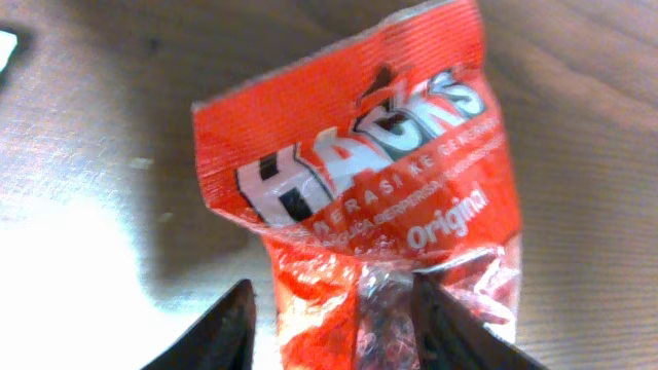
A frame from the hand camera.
[INFO] closer one (the table at 92,155, point 447,344): point 447,344
[INFO] the red sweet bag at 360,164 z-depth: 0.08 m
[INFO] closer one (point 454,46, point 249,323): point 249,323
[INFO] point 59,79 range from camera: 0.09 m
[INFO] distance from camera to point 245,290: 0.08 m
[INFO] the table at 92,155 / point 290,48 distance: 0.07 m
